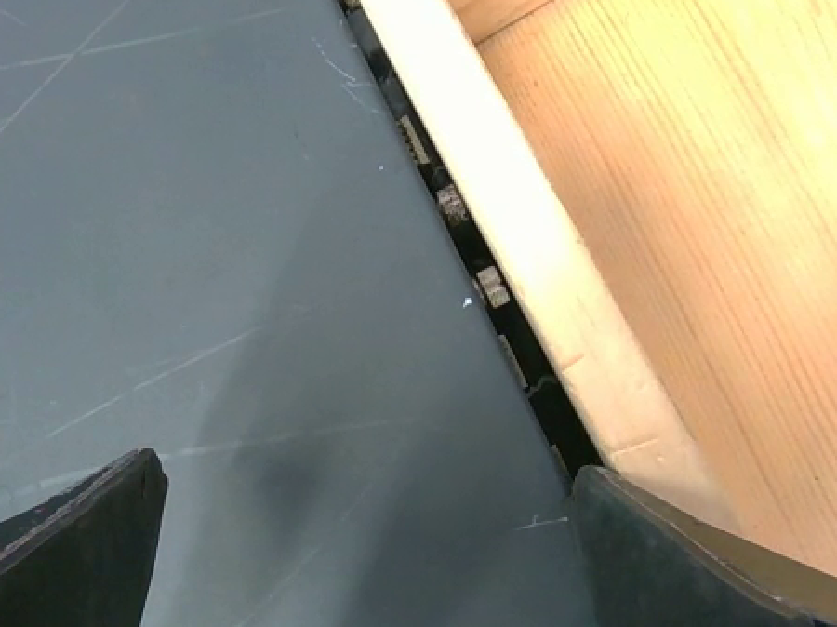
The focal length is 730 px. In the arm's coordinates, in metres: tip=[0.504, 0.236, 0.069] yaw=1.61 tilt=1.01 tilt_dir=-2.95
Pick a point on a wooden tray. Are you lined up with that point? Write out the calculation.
Wooden tray: at (692, 131)
Spot straight below the gripper: (374, 483)
Offset right in the image ≈ 0.077 m
Offset up in the image ≈ 0.088 m
Image right, in the arm's axes = (cos(yaw), sin(yaw)) = (cos(1.61), sin(1.61)) = (-0.039, 0.999)
Image up, in the arm's axes = (-sin(yaw), cos(yaw)) = (-0.999, -0.039)
Move = offset right × image right + offset up × image up = 0.077 × (-0.039, 0.999) + 0.088 × (-0.999, -0.039) = (-0.091, 0.073) m
New position = tip + move = (0.504, 0.236) + (-0.091, 0.073) = (0.413, 0.309) m
Length of the move = √((-0.091)² + 0.073²) = 0.117 m
Lined up (within 0.02 m)? 0.117 ≥ 0.02, so no
